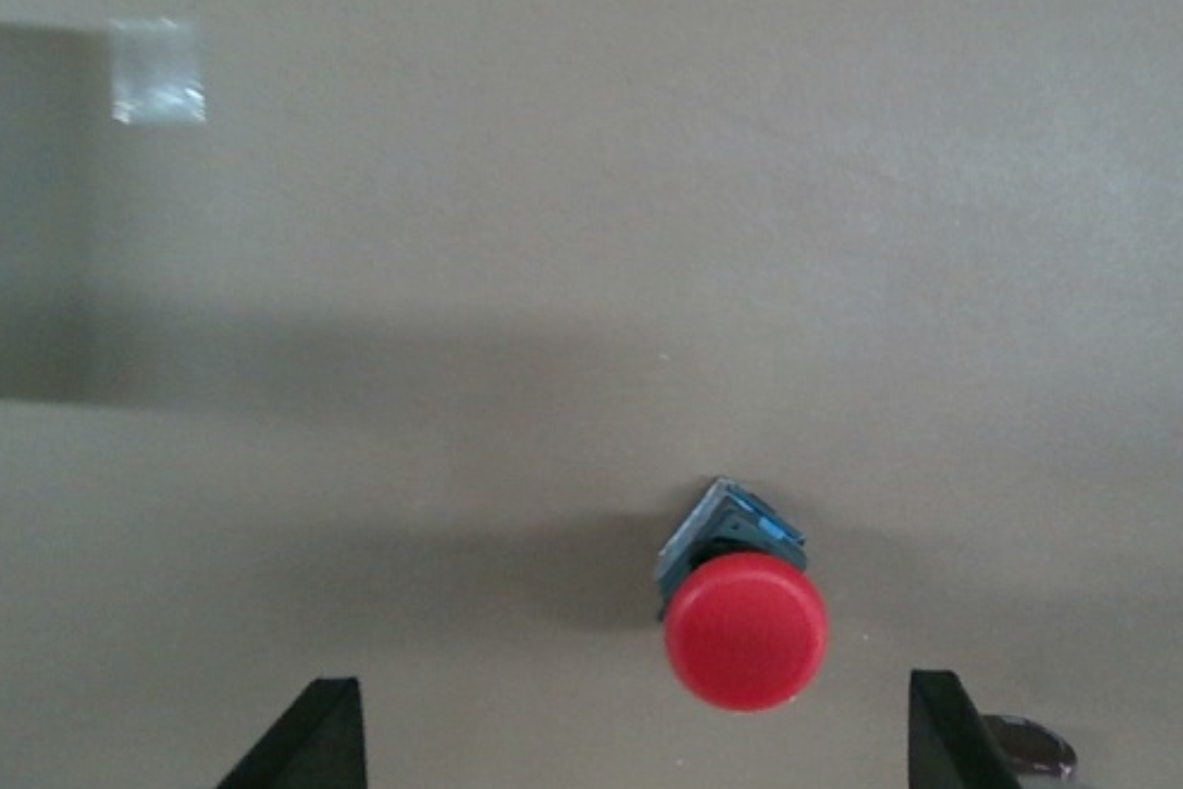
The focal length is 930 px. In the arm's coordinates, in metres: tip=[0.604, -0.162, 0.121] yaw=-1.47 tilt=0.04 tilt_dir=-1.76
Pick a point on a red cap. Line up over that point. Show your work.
Red cap: at (745, 630)
Where the gripper would land: (650, 505)
Offset right in the image: about 0.023 m
Offset up in the image: about -0.009 m
Image right, in the arm's axes = (cos(yaw), sin(yaw)) = (cos(-1.47), sin(-1.47)) = (0.101, -0.995)
Image up, in the arm's axes = (-sin(yaw), cos(yaw)) = (0.995, 0.101)
Move = offset right * image right + offset up * image up = 0.023 * (0.101, -0.995) + (-0.009) * (0.995, 0.101) = (-0.007, -0.024) m
New position = tip + move = (0.604, -0.162) + (-0.007, -0.024) = (0.597, -0.186) m
Distance to move = sqrt((-0.007)^2 + (-0.024)^2) = 0.025 m
Lined up before moving (within 0.02 m)? 0.025 >= 0.02, so no
